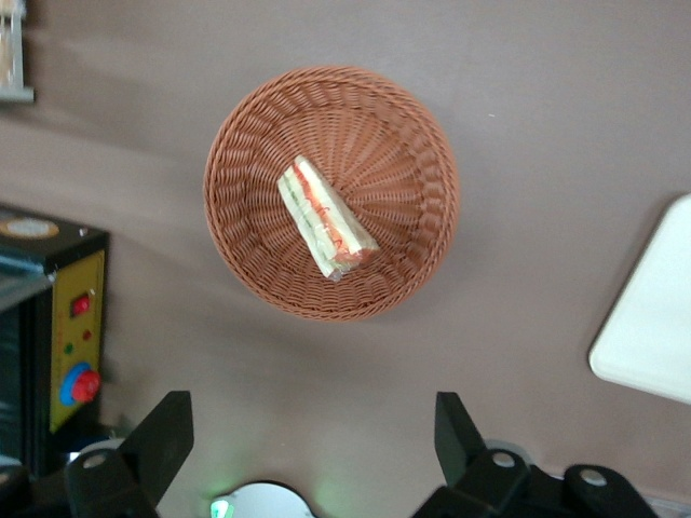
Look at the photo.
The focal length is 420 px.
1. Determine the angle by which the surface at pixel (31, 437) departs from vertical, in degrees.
68
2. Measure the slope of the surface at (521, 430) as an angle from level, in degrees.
0
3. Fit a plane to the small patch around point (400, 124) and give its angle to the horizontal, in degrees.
59
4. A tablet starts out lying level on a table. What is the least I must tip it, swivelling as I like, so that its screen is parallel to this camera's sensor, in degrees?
18
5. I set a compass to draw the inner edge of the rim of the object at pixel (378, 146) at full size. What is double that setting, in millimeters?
274
